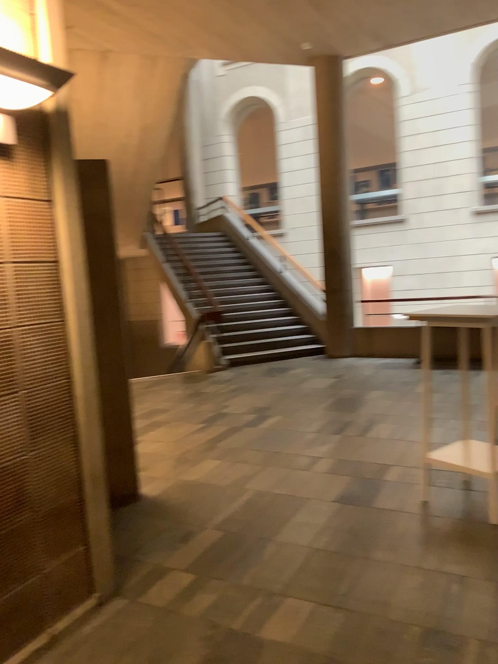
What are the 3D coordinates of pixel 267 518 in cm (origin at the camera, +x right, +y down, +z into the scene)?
(10, 113, 330)

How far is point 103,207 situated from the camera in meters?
3.56

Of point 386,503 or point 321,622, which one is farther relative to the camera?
point 386,503

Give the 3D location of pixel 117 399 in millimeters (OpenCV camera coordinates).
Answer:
(-890, 463, 3678)

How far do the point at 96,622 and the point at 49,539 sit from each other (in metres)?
0.45

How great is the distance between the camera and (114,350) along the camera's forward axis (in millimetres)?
3643

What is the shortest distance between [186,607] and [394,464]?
6.83ft

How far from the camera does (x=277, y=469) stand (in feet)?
13.4

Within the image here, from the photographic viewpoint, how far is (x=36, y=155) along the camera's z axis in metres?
2.26

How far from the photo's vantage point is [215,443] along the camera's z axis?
4.82m

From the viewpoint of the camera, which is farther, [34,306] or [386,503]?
[386,503]

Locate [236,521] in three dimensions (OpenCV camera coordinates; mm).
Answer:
(-83, 1140, 3285)

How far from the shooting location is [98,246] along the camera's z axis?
3.45 metres

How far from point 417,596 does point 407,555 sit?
0.36 m

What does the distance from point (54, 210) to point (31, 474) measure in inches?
43.2

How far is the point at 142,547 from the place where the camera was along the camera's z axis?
3.03 metres

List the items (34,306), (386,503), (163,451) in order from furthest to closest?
(163,451), (386,503), (34,306)

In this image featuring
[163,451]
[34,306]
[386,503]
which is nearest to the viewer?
[34,306]

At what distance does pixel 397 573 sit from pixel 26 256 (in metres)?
2.20

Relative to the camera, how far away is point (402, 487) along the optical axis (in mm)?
3615

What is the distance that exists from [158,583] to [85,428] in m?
0.87

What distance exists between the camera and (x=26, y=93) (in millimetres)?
1951
